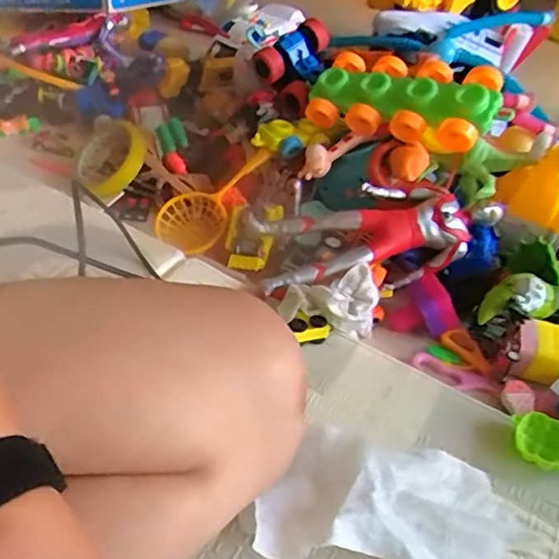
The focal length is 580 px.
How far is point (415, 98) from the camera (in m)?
0.565
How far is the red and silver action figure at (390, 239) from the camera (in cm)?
55.7
